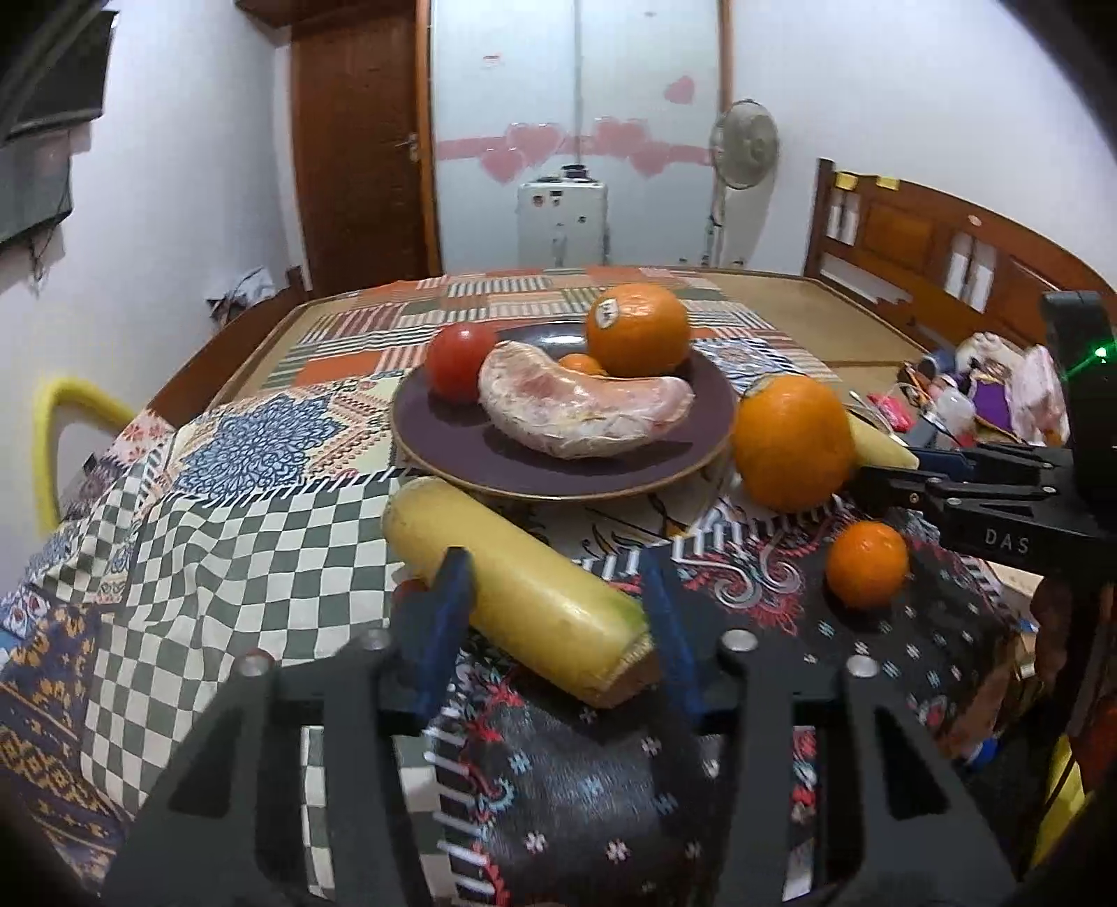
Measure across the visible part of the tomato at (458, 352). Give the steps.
Real span ~ 4.7 cm
Edge pixels: (443, 400), (469, 322)
Span in the image = sqrt((469 - 443)**2 + (400 - 322)**2) = 82 px
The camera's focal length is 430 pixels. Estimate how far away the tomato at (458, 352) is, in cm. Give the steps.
Depth = focal length * real span / span in the image = 430 * 4.7 / 82 = 24.6 cm
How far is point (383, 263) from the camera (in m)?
2.374
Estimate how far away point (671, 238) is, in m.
2.039
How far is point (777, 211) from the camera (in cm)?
156.2
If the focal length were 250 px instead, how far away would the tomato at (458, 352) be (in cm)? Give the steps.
Depth = focal length * real span / span in the image = 250 * 4.7 / 82 = 14.3 cm
